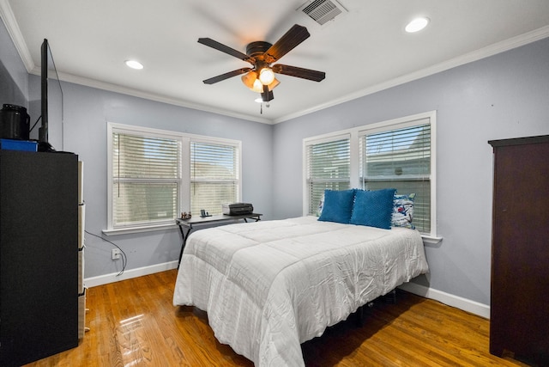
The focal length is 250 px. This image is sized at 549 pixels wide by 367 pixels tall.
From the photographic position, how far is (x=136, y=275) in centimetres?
330

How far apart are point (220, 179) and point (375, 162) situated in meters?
2.44

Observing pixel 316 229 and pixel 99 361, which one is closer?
pixel 99 361

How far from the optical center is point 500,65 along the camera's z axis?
2.24 meters

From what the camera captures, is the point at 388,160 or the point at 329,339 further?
the point at 388,160

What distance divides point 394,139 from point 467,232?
126 cm

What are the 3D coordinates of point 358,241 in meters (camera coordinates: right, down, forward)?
(0.71, 0.49, 2.08)

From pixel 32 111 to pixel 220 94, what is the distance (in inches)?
80.8

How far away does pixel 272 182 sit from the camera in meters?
4.85

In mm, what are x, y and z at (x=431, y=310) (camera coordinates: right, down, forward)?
(1546, 1253, 2426)

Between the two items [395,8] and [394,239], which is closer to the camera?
[395,8]

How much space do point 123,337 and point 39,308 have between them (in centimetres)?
68

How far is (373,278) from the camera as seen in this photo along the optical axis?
2.03m

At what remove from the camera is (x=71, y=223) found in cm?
164

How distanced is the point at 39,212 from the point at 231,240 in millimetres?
1262

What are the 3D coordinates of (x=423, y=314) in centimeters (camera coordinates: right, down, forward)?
(143, 125, 236)

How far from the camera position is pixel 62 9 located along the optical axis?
5.84 ft

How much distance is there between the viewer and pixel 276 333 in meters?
1.34

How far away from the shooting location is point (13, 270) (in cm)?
144

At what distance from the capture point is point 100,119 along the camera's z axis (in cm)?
307

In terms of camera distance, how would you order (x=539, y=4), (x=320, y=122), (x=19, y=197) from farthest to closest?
(x=320, y=122), (x=539, y=4), (x=19, y=197)

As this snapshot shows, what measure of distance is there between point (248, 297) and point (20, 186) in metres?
1.52

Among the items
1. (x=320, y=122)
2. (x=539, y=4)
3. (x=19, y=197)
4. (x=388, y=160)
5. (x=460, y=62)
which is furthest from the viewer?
(x=320, y=122)
